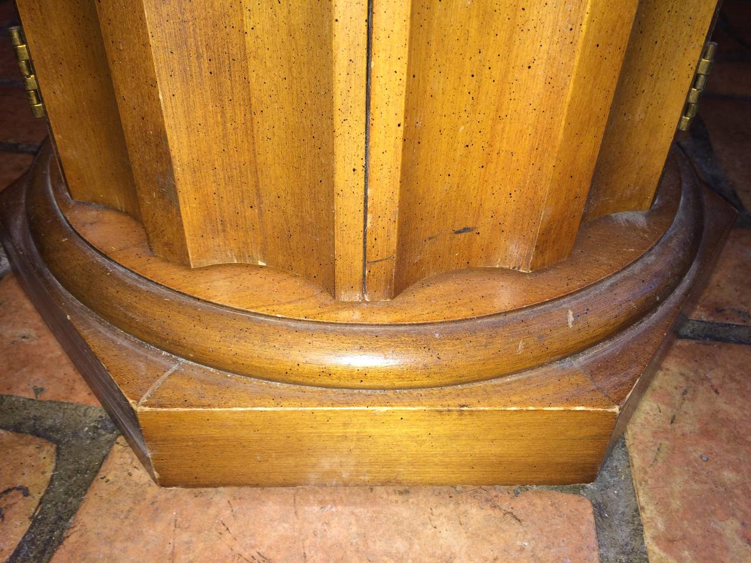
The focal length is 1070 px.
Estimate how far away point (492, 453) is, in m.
0.657
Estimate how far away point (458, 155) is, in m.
0.623
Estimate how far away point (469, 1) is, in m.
0.570
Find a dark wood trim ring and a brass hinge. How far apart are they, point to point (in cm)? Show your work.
Dark wood trim ring: pixel (356, 339), depth ≈ 63.7 cm
Brass hinge: pixel (27, 70), depth ≈ 67.7 cm
Offset across the image ≈ 26.9 cm
Depth offset = 67.7 - 63.7 = 4.0 cm
Straight-line distance = sqrt(offset across the image^2 + depth offset^2) = sqrt(26.9^2 + 4.0^2) = 27.2 cm
